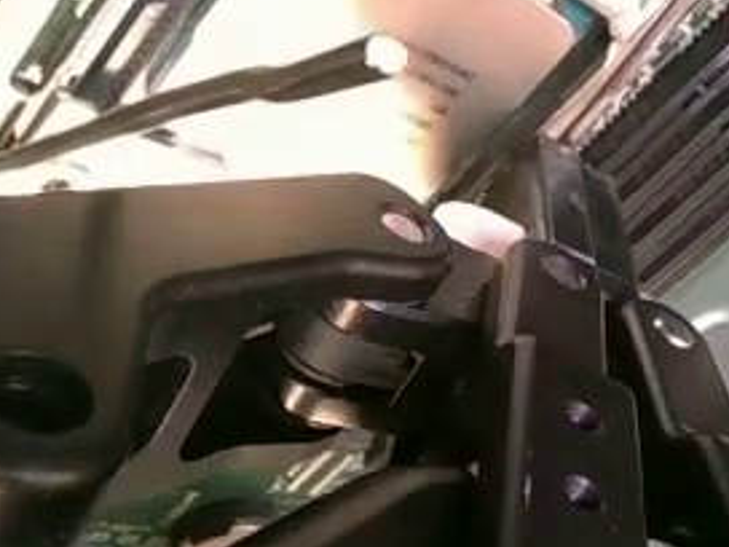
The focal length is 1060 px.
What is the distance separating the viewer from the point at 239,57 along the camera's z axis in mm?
125

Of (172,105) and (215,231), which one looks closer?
(215,231)

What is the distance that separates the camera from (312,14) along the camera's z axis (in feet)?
0.40

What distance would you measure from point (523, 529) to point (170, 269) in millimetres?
36

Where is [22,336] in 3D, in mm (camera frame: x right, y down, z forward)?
(-23, 4, 77)

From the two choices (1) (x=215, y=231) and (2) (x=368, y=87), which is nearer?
(1) (x=215, y=231)

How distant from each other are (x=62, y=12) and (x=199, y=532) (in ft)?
0.40

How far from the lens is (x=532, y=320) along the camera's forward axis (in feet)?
0.34

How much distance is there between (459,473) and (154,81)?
6.3cm

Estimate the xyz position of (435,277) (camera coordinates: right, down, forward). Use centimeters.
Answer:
(0.7, 0.0, 10.7)

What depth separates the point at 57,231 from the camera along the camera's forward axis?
0.09m

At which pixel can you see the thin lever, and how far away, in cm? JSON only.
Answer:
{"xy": [194, 100], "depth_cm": 12.8}

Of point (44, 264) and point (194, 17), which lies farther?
point (194, 17)

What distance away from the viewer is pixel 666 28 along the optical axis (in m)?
0.14

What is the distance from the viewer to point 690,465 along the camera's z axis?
92mm

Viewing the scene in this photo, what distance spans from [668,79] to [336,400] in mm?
76

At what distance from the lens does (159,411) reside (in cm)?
9.5

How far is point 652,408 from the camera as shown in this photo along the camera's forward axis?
0.10 m
